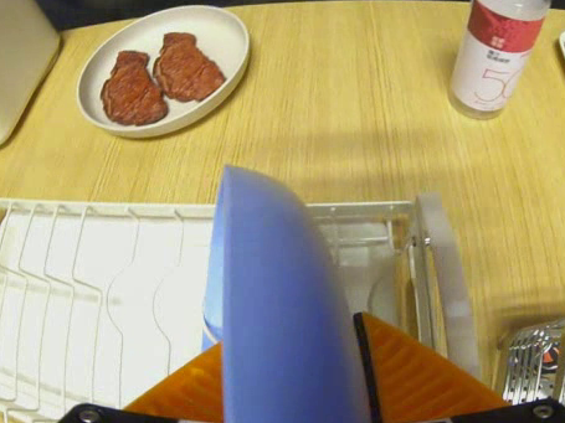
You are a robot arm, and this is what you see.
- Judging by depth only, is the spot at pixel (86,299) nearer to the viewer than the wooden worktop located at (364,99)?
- Yes
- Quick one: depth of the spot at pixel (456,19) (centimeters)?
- The camera is 37.5 centimeters from the spot at pixel (456,19).
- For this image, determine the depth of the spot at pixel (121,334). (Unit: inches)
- I'd estimate 11.1 inches.
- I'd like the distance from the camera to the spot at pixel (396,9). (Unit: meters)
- Maybe 0.396 meters.
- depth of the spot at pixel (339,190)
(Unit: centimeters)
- Looks like 31.8 centimeters.
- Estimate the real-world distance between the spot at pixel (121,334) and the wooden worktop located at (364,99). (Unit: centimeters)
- My estimate is 30.8 centimeters.
